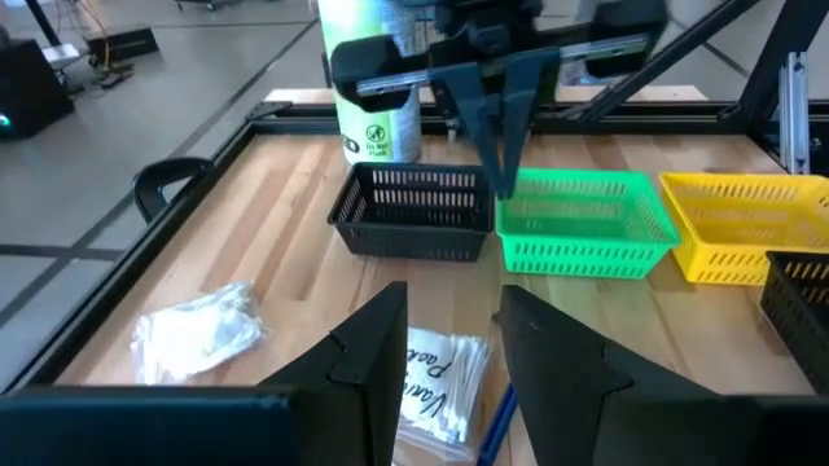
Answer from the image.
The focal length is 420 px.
1. hmm, the black basket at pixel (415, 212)... left of my hand or right?
left
2. What's the remaining forward stroke to the black basket? Roughly is fine.
39 cm
